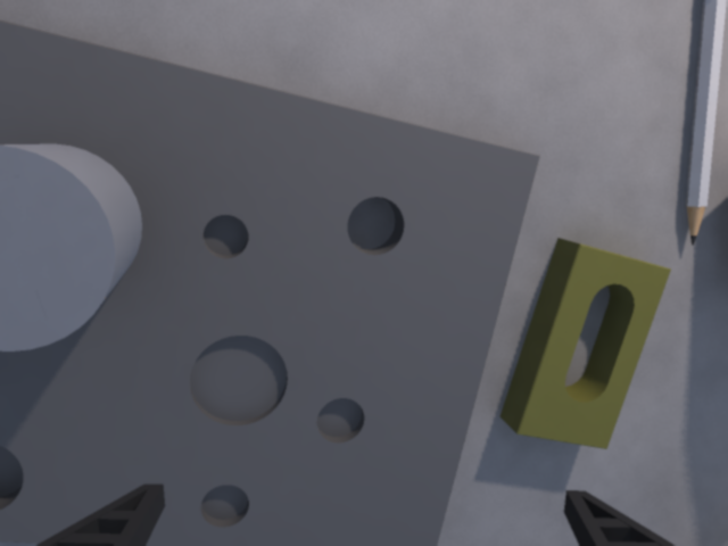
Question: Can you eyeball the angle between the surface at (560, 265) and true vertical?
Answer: 0 degrees

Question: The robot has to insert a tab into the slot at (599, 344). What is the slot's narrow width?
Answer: 0.9 in

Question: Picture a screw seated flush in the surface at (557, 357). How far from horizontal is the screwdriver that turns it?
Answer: 90 degrees

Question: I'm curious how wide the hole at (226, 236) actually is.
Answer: 0.6 in

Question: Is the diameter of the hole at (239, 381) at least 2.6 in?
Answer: No

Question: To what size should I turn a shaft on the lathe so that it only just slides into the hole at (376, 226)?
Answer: 0.9 in

